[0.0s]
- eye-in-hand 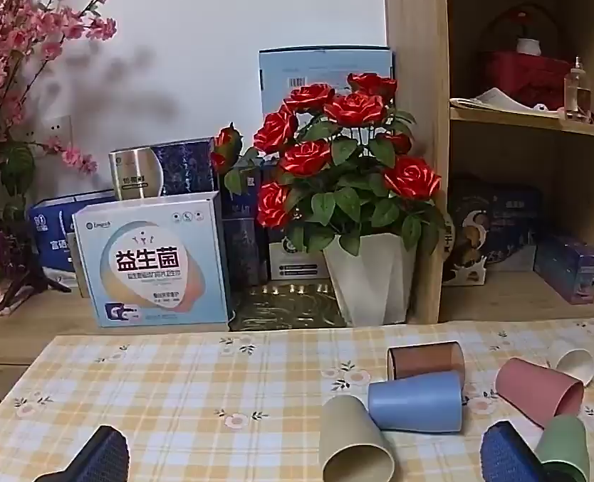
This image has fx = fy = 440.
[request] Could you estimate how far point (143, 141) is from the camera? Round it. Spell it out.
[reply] one hundred centimetres
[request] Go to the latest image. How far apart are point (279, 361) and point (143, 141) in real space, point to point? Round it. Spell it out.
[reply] sixty-six centimetres
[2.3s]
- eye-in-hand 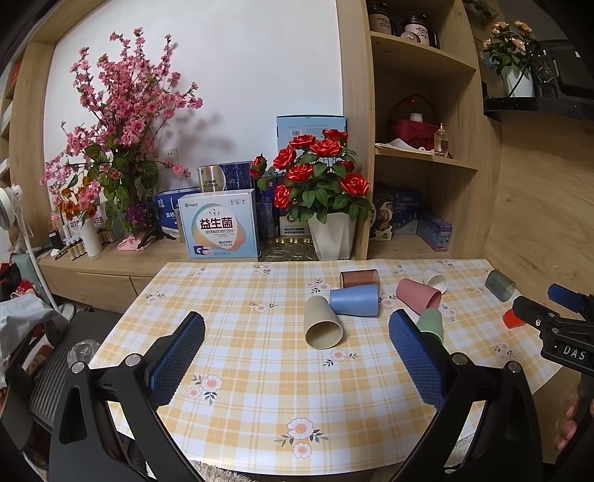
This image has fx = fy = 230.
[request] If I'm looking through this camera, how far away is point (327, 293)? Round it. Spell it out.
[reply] fifty-eight centimetres
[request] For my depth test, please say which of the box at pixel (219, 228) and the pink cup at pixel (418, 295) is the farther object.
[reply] the box
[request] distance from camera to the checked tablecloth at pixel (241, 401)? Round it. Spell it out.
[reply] thirty-one centimetres
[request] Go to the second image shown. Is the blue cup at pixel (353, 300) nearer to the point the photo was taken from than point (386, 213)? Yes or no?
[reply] yes
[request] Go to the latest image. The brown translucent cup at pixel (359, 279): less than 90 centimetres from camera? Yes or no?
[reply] yes
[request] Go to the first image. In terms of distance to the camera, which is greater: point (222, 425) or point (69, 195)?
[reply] point (69, 195)
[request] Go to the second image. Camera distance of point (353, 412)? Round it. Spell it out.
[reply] twenty-eight centimetres
